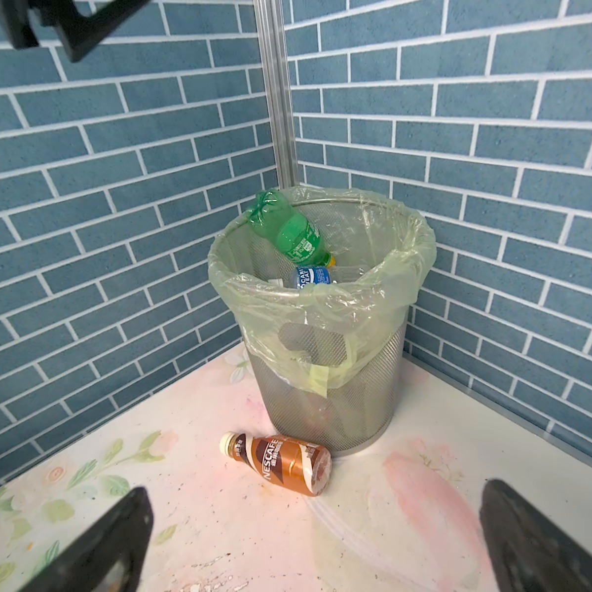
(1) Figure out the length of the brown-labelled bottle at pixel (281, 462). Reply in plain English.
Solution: My estimate is 16.7 cm.
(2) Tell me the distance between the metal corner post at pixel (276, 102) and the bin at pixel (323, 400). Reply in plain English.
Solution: Looks like 53.2 cm.
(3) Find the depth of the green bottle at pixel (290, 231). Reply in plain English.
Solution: I'd say 49.1 cm.
